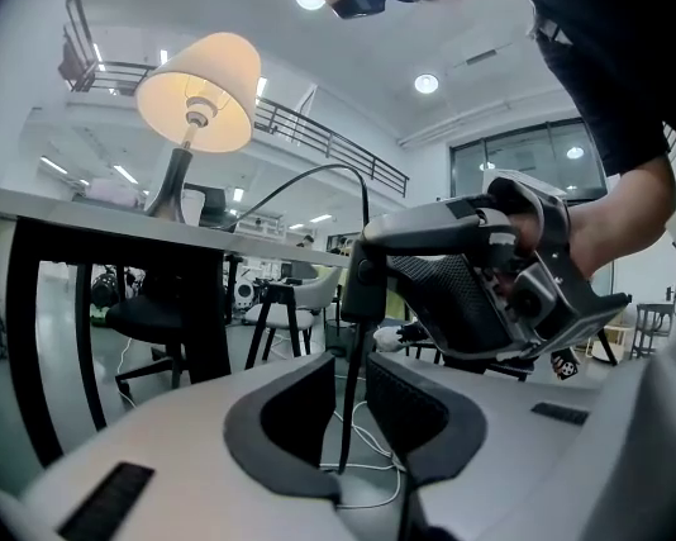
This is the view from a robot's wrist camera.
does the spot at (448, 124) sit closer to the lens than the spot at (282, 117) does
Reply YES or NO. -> NO.
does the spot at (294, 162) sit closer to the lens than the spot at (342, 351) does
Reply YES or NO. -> NO.
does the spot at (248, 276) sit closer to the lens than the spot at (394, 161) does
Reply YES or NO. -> YES.
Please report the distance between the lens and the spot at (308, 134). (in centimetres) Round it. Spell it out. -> Three hundred thirty-five centimetres.
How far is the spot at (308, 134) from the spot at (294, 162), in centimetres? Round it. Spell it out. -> Ninety-three centimetres.
